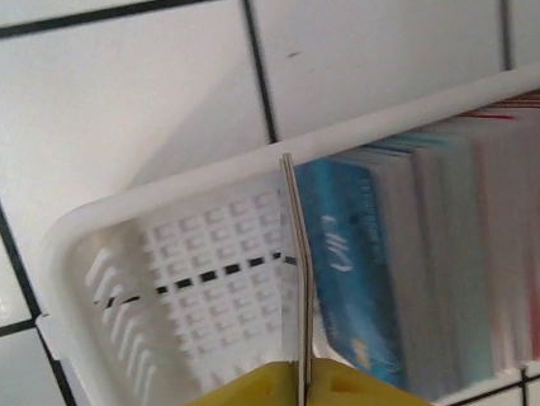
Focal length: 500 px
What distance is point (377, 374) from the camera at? It's 167 millimeters away.
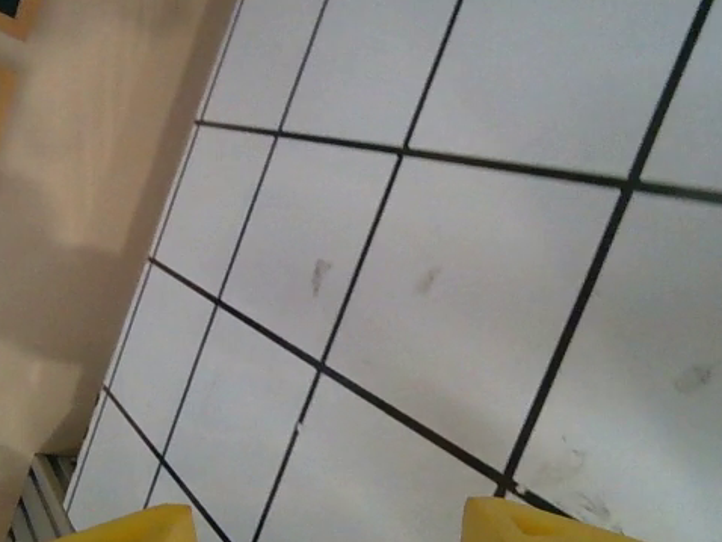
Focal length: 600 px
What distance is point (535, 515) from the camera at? It's 82 millimeters away.
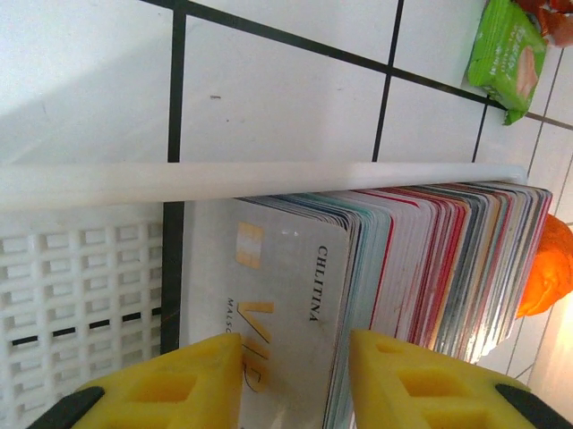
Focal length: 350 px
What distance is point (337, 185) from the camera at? It's 103 millimeters away.
